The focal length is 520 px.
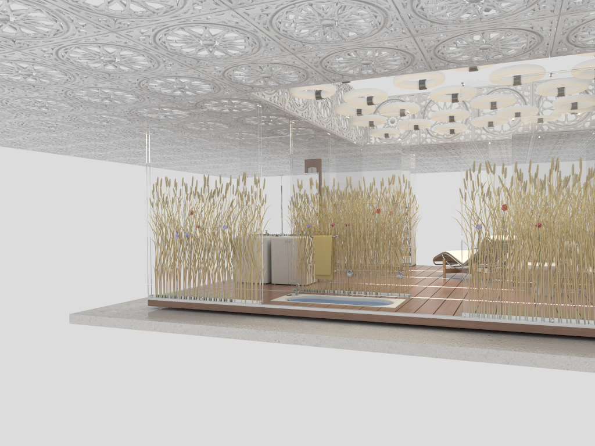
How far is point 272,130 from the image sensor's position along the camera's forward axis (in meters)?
9.81

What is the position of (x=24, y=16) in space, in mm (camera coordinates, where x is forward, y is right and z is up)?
(4235, -2247, 1698)

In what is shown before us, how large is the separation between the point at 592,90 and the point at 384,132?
8.92 ft

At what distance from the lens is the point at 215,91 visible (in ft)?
22.2

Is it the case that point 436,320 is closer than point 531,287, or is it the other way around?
point 531,287

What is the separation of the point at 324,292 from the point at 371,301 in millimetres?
842

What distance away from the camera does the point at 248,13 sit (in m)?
4.22

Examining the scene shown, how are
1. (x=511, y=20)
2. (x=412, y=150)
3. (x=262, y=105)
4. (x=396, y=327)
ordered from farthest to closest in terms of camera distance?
(x=412, y=150) → (x=262, y=105) → (x=396, y=327) → (x=511, y=20)

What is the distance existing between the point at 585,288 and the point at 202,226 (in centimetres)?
461

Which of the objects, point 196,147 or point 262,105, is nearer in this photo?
point 196,147

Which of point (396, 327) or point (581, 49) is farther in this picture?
point (396, 327)

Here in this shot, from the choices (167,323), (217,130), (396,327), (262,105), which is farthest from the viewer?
(262,105)

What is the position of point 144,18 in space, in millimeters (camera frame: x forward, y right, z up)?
(4309, -1280, 1708)

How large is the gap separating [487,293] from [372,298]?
1867 mm

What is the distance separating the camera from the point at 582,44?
16.6 ft

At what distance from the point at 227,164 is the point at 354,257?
7.44 ft

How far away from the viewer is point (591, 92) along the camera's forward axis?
519 centimetres

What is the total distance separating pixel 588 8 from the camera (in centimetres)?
418

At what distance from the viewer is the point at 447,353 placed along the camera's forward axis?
5112mm

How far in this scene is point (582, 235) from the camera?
5235 millimetres

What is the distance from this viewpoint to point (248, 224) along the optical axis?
6.73 m

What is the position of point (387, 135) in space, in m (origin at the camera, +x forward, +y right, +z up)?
(7.27, 1.27, 1.24)

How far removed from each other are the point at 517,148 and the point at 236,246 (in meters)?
3.58
